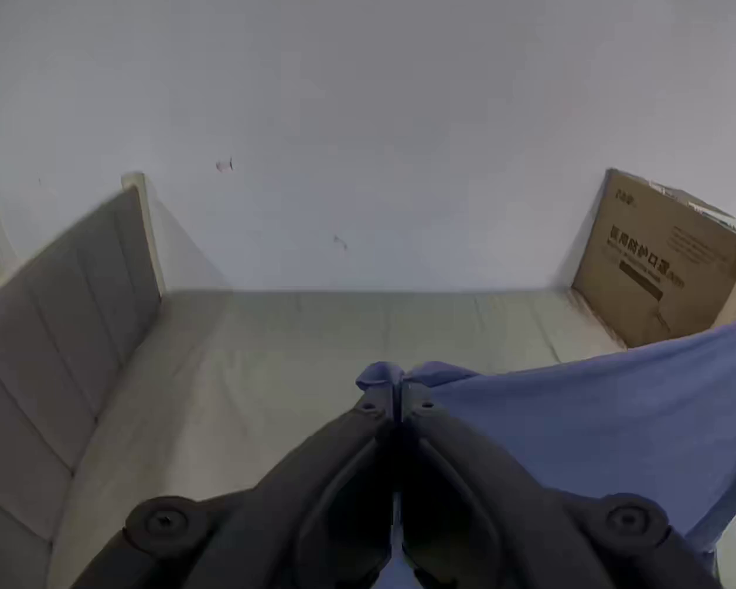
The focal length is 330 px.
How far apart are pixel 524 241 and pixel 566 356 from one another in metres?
0.42

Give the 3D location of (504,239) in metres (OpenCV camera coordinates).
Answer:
(0.451, -0.175, 1.032)

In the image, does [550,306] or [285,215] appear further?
[550,306]

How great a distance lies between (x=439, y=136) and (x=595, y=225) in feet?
2.35

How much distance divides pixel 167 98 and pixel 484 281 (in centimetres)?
114.1

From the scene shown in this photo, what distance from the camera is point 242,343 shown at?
82.4 cm

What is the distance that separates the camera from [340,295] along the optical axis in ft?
3.42

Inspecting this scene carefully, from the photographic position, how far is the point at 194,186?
2.715ft

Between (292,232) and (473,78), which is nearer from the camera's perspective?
(473,78)

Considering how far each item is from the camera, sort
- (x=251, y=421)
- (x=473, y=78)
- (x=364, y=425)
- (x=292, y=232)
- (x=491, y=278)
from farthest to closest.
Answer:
1. (x=491, y=278)
2. (x=292, y=232)
3. (x=473, y=78)
4. (x=251, y=421)
5. (x=364, y=425)

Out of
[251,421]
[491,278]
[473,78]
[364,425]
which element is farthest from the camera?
[491,278]

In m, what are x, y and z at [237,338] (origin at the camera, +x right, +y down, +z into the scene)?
(-0.342, 0.121, 0.838)

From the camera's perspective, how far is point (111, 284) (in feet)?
2.15

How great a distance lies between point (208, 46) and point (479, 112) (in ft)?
2.47

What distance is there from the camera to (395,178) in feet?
2.90

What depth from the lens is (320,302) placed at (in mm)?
1005

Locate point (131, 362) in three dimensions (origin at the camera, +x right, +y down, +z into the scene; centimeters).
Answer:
(-60.0, 19.0, 71.1)

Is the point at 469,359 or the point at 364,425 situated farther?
the point at 469,359

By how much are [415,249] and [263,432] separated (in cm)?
67.6

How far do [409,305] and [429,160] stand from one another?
1.430 feet

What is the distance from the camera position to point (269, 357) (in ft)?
2.60

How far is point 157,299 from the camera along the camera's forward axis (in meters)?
0.91

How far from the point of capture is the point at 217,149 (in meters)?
0.78
